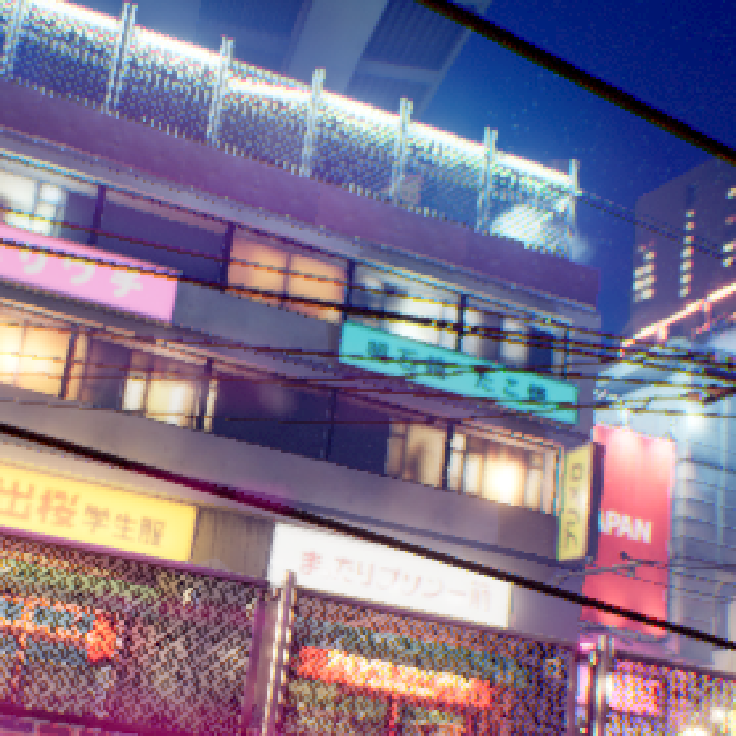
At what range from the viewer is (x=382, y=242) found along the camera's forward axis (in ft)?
65.2

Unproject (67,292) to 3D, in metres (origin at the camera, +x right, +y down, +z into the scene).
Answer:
(-5.75, -1.45, 16.05)

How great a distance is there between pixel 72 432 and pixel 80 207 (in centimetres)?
503

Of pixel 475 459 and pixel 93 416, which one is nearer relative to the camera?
pixel 93 416

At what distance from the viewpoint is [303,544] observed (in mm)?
16774

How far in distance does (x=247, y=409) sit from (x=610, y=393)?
13.9 meters

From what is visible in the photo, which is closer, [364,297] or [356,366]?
[356,366]

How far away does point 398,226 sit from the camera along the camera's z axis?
20185mm

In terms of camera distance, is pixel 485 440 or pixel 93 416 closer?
pixel 93 416

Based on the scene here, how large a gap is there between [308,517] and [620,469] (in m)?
20.6

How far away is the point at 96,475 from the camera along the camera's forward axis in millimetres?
15210

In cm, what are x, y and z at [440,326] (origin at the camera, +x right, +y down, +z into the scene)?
(55, -28, 774)

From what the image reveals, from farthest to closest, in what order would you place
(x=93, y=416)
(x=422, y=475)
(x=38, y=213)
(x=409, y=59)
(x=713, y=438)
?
(x=409, y=59) → (x=713, y=438) → (x=422, y=475) → (x=38, y=213) → (x=93, y=416)

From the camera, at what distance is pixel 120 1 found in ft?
102

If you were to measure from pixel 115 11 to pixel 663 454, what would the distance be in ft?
75.0

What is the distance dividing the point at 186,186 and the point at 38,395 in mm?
5551

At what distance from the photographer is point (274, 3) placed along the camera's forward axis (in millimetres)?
31377

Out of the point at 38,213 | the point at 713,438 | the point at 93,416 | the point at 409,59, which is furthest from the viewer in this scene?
the point at 409,59

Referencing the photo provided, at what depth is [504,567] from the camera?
18.5m

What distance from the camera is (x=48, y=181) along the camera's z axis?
17403 millimetres

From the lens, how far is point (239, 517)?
16.5m

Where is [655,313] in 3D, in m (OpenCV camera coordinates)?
(23.90, -3.57, 84.31)

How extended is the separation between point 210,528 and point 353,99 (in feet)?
76.0
